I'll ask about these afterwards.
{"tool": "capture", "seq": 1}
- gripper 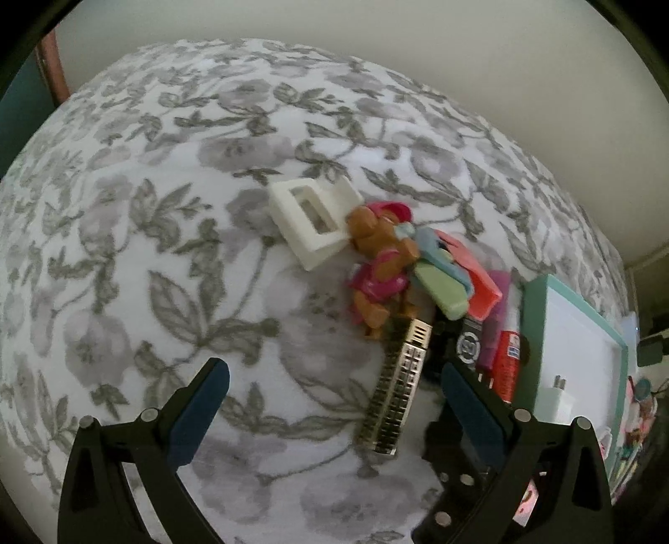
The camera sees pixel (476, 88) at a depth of 27.0 centimetres.
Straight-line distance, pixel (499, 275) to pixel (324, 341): 14.7 centimetres.
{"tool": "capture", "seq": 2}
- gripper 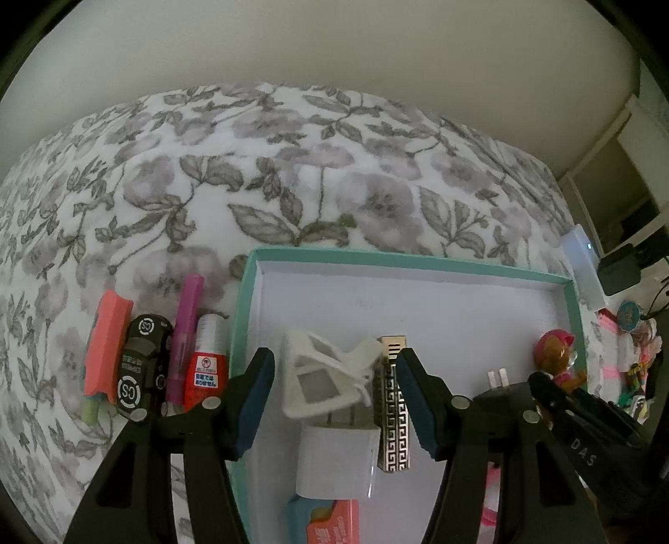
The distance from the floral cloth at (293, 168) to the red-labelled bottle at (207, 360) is 15.2 centimetres.
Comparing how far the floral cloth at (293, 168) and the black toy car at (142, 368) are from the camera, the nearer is the black toy car.
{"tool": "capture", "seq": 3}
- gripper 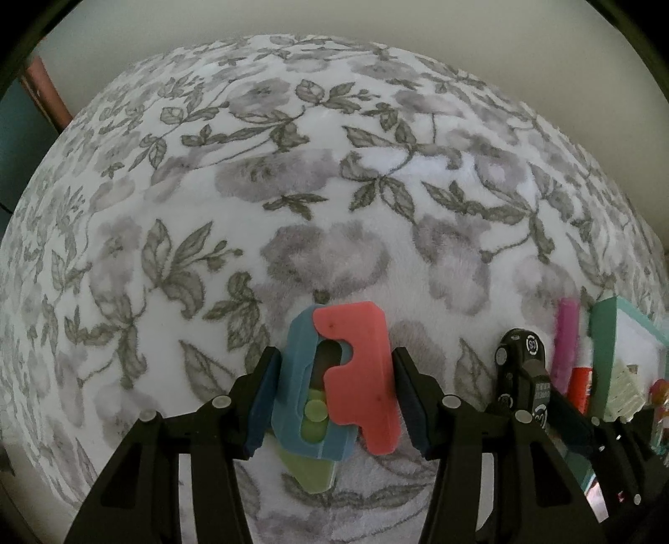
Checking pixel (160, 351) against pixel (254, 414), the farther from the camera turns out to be pixel (160, 351).
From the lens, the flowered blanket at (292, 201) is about 14.8 centimetres away.
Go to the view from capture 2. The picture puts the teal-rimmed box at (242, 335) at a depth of 12.9 centimetres.
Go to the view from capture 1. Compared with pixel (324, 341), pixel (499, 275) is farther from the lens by 2.6 centimetres.
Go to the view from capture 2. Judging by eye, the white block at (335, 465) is 10.6 centimetres from the camera.
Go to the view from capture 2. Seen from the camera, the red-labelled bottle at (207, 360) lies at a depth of 12.7 centimetres.
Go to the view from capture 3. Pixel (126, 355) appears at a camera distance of 12.0 centimetres.
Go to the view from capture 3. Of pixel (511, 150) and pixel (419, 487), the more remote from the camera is pixel (511, 150).
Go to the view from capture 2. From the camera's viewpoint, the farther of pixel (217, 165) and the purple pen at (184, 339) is pixel (217, 165).
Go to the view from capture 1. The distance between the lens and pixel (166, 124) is 18.4 centimetres.
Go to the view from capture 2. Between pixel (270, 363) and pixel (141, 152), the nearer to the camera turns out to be pixel (270, 363).
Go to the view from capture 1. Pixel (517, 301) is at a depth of 18.6 centimetres.
